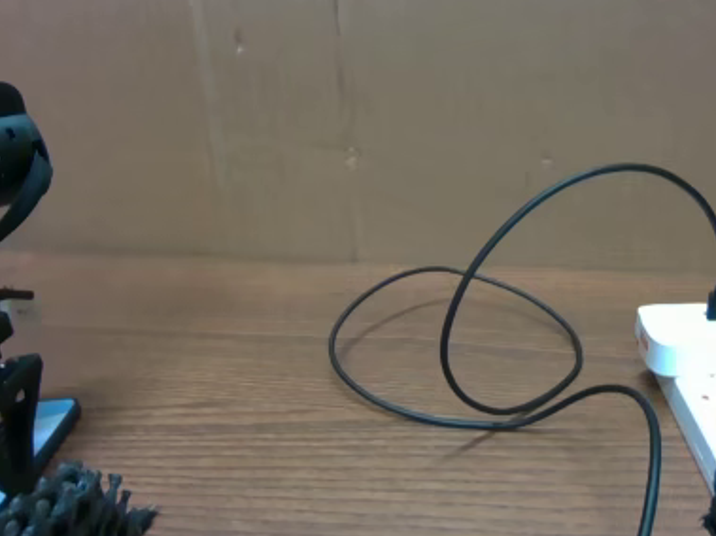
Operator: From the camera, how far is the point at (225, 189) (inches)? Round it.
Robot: 26 inches.
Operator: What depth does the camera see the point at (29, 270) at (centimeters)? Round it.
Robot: 71 centimeters.
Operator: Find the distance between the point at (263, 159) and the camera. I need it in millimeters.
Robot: 646 millimeters.
